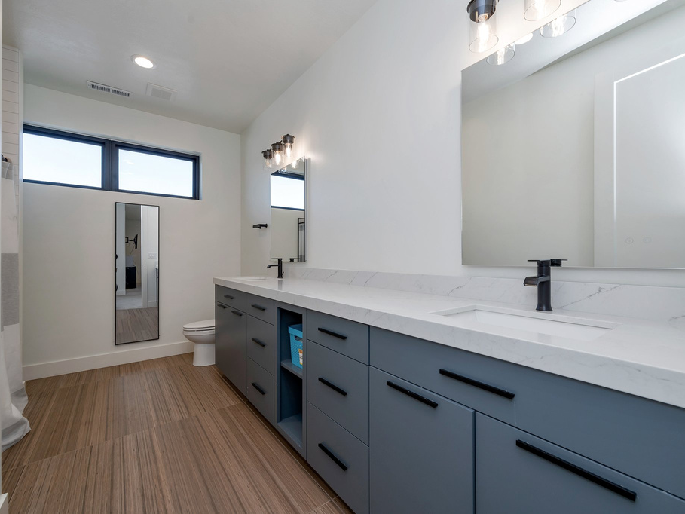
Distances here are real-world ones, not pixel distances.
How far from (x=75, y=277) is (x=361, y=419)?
3231 mm

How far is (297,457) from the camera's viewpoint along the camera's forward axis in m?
1.66

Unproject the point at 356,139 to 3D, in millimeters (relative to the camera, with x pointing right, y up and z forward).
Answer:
(97, 819, 2143)

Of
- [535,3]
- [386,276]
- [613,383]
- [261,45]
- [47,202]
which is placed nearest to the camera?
[613,383]

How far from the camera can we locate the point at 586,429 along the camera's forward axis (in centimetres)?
63

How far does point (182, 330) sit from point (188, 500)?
2.24m

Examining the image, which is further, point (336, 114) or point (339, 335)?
point (336, 114)

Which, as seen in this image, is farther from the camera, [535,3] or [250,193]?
[250,193]

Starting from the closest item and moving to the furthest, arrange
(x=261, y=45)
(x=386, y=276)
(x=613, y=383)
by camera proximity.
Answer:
(x=613, y=383)
(x=386, y=276)
(x=261, y=45)

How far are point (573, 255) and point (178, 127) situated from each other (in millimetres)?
3943

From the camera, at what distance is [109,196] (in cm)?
315

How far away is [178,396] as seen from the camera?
242 centimetres

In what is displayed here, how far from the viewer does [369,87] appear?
80.1 inches

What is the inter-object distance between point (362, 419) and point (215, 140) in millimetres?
3733

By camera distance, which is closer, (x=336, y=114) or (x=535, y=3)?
(x=535, y=3)

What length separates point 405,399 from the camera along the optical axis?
1.01 meters

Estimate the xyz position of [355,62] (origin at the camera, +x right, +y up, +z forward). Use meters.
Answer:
(0.09, 1.36, 2.15)

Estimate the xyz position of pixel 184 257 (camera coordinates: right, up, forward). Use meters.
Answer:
(-1.85, 0.00, 3.55)

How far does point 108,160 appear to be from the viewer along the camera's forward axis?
322 centimetres

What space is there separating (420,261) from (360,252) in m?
0.53

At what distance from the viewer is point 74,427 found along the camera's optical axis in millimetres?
1956

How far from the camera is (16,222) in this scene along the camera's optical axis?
210cm

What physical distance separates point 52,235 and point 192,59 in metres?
2.09
